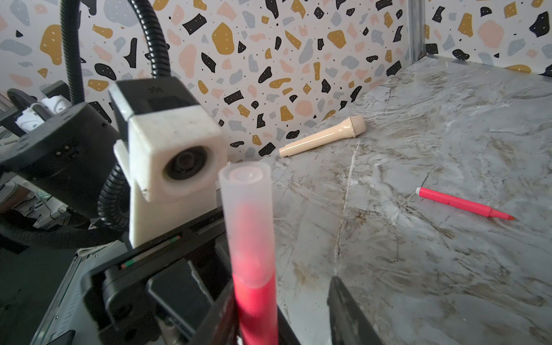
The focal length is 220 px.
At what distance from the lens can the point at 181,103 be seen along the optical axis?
9.4cm

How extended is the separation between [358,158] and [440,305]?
29.1cm

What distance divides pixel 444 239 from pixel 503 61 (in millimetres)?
487

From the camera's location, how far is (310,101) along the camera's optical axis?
2.268 feet

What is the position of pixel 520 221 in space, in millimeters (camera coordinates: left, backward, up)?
(-340, -290, -63)

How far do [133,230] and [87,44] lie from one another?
0.576 metres

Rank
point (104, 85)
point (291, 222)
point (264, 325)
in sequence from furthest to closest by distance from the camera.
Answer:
1. point (104, 85)
2. point (291, 222)
3. point (264, 325)

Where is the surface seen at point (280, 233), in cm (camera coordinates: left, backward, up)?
(-1.1, -45.9, -11.7)

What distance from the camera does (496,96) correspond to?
43.7 cm

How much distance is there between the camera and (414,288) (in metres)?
0.299

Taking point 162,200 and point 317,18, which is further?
point 317,18

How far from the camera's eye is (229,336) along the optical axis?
80 mm

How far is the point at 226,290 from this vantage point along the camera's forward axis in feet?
0.284

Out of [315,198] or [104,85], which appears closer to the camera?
[315,198]

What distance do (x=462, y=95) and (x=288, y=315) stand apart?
570 millimetres

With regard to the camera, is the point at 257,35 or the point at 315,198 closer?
the point at 315,198

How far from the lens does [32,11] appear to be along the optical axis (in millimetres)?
440

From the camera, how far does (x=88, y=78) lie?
51.6cm

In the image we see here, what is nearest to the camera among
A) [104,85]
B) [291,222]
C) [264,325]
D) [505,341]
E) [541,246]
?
[264,325]

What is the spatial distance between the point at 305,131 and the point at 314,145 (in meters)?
0.173

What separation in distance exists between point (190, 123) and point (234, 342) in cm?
8.2

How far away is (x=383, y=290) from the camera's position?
1.028 feet

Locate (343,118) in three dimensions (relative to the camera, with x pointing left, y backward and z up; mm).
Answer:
(-195, -617, 145)
